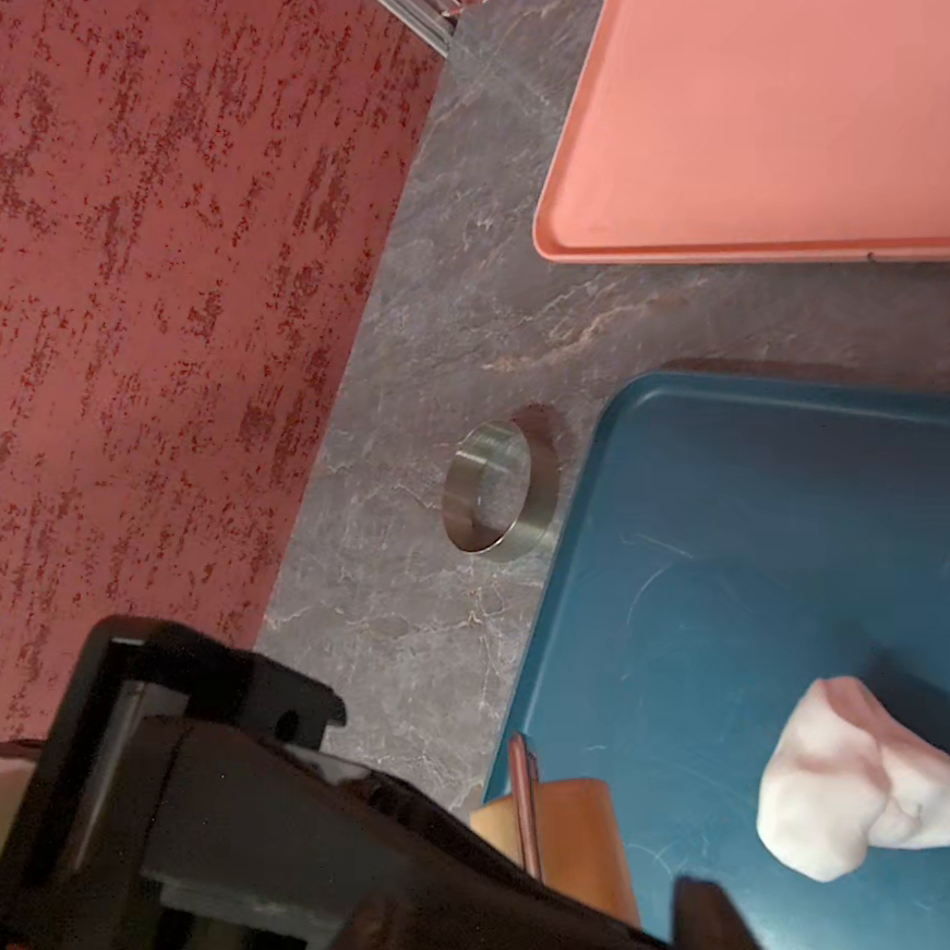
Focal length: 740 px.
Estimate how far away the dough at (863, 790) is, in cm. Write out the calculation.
True size ≈ 5.9 cm
Opposite edges: (799, 873), (910, 731)
Apparent size = √((910 − 799)² + (873 − 731)²) = 180 px
Depth = focal length × true size ÷ apparent size = 740 × 5.9 ÷ 180 = 24.3 cm
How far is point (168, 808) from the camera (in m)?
0.107
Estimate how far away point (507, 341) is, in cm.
51.1
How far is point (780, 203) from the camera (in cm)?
36.9
